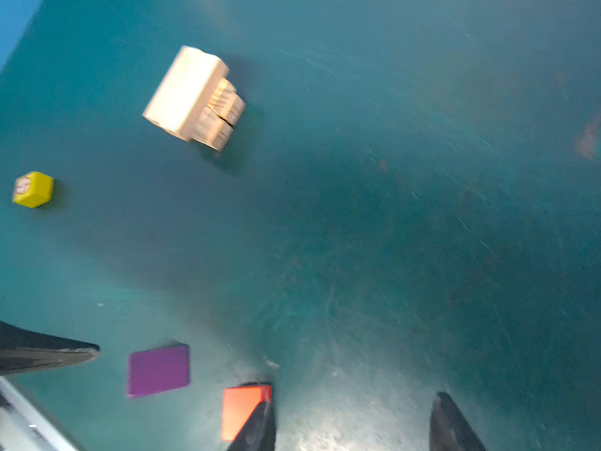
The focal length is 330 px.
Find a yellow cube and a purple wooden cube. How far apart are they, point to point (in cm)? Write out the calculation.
Yellow cube: at (34, 185), depth ~ 37.9 cm
Purple wooden cube: at (159, 369), depth ~ 25.6 cm
Difference across the image ~ 25.5 cm
Depth difference = 37.9 - 25.6 = 12.3 cm
Straight-line distance = sqrt(difference across the image**2 + depth difference**2) = sqrt(25.5**2 + 12.3**2) = 28.3 cm
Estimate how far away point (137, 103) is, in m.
0.389
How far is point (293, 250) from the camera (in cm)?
26.5
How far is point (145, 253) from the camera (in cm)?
31.8
